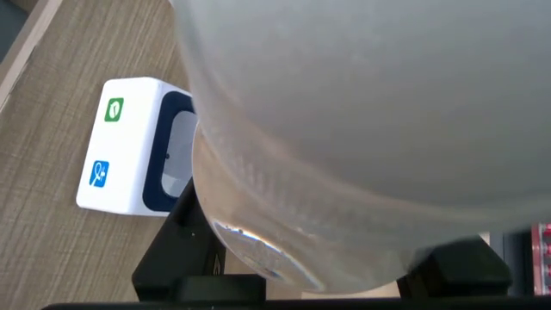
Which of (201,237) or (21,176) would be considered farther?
(21,176)

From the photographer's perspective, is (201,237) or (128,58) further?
(128,58)

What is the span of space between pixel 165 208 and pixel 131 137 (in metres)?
0.05

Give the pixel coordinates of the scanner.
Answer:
[128, 146]

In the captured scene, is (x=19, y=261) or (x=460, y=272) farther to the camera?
(x=19, y=261)

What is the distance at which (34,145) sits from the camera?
0.561 feet

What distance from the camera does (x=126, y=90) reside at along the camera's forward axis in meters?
0.18

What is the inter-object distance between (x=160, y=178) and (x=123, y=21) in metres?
0.13

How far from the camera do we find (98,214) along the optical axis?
20.3 centimetres

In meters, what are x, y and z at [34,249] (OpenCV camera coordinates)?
(-0.150, 0.060, 0.173)

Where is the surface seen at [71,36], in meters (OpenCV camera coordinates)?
(-0.135, -0.077, 0.184)

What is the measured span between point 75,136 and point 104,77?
47 mm

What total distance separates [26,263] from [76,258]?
0.03m

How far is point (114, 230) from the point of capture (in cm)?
21.3

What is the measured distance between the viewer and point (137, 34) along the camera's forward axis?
0.22 metres

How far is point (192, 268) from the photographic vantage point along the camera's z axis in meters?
0.07

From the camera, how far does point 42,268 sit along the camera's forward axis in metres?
0.18

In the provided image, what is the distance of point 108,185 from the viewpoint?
17.4 cm
